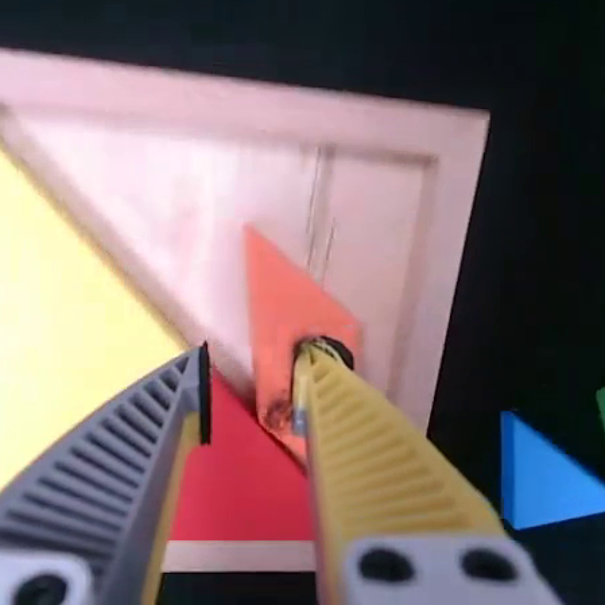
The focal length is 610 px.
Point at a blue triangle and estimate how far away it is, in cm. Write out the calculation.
Location: (547, 477)
Edge pixels: (512, 527), (567, 454)
Apparent span = √((567 - 512)² + (527 - 454)²) = 91 px
True span ≈ 2.5 cm
Depth = focal length × true span / apparent span = 610 × 2.5 / 91 = 16.8 cm
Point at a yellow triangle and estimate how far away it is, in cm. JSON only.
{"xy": [41, 324], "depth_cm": 13.7}
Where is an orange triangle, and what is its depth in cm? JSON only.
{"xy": [290, 295], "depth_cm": 14.4}
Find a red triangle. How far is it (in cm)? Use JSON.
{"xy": [244, 485], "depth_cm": 15.4}
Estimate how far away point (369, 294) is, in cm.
14.5
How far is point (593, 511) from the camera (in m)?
0.168
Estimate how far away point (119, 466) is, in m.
0.092
